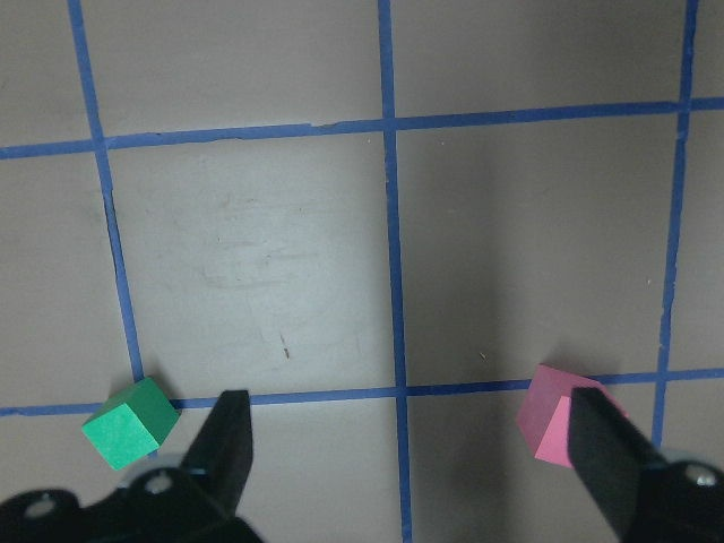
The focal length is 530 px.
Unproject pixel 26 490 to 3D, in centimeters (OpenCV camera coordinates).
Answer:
(-33.4, 21.4, 51.0)

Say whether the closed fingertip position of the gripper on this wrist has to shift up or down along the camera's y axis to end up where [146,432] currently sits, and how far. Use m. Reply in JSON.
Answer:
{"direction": "down", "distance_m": 0.098}

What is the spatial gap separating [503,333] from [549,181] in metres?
0.14

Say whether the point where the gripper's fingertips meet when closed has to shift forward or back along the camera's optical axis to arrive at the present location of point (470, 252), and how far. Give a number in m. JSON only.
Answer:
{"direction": "forward", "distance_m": 0.295}

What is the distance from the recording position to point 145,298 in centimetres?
46.3

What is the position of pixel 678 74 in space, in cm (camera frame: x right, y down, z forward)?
(24.4, -15.6, 41.9)

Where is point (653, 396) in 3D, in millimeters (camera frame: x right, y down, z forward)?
(260, 117, 487)

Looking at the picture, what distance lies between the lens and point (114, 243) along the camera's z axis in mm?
451

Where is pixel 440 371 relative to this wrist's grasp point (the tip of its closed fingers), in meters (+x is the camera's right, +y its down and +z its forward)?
(0.052, 0.054, 0.321)

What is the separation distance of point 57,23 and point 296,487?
448 mm

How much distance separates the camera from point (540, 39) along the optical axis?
413 millimetres

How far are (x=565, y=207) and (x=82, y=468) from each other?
506 millimetres

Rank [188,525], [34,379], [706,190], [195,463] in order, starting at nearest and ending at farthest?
[188,525], [195,463], [706,190], [34,379]

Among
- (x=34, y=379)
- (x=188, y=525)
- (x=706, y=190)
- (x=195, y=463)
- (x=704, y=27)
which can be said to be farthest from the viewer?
(x=34, y=379)

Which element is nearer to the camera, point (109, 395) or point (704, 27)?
point (704, 27)

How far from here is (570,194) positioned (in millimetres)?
442

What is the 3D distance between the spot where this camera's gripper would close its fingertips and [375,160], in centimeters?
30.5

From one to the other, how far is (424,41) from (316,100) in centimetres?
9.7

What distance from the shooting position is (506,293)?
0.46 meters

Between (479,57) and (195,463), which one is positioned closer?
(195,463)

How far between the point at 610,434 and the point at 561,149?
358 mm

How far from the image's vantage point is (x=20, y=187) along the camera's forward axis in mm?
439

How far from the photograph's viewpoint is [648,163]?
1.431 ft

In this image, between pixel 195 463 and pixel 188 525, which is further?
pixel 195 463

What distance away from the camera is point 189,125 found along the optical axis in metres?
0.43

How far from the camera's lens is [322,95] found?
42.3 cm
